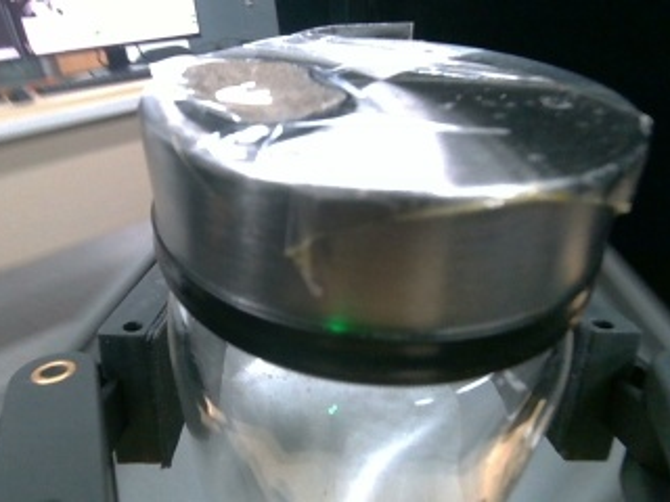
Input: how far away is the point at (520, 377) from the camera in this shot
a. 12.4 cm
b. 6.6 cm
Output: b
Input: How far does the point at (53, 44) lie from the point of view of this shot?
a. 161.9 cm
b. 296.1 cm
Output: a
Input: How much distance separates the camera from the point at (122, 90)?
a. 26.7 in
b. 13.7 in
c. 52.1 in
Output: c
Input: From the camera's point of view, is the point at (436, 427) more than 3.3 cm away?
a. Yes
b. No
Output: a
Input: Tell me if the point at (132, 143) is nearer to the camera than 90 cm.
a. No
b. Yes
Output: a
